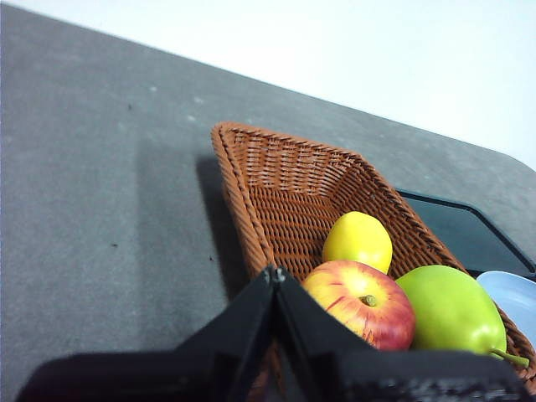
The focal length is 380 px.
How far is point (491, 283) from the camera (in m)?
0.419
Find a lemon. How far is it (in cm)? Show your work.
Location: (358, 241)
Edge pixels: (328, 233), (392, 246)
Apparent size = sqrt((392 - 328)^2 + (246 - 233)^2) = 65 px
Physical size ≈ 5.2 cm
Distance from the camera = focal length * physical size / apparent size = 380 * 5.2 / 65 = 30.4 cm
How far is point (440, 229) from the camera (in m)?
0.512
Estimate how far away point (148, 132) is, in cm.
43.3
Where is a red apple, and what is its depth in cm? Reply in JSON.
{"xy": [362, 304], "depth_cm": 21.5}
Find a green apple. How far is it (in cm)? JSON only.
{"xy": [452, 311], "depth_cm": 23.5}
